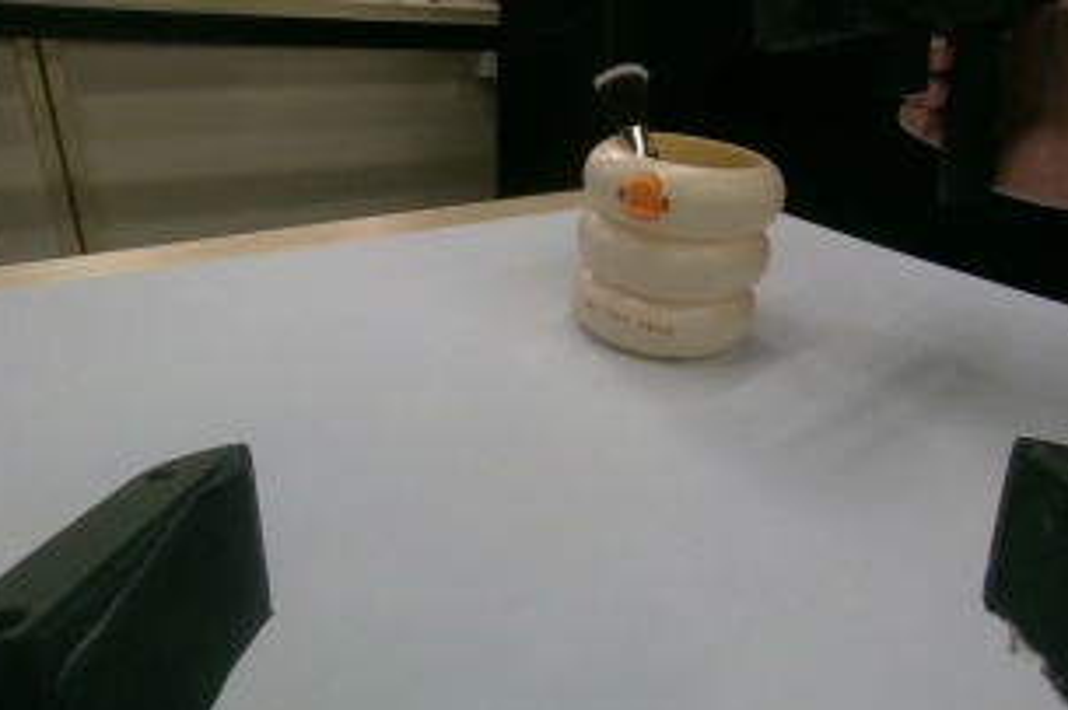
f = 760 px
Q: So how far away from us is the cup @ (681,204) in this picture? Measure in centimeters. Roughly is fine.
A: Its depth is about 35 centimeters.
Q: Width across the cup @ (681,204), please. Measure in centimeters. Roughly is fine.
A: Roughly 10 centimeters.
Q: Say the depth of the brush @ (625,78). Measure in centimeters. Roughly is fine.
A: About 39 centimeters from the camera.
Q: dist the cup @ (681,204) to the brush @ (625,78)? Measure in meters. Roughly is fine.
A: Roughly 0.08 meters in a straight line.
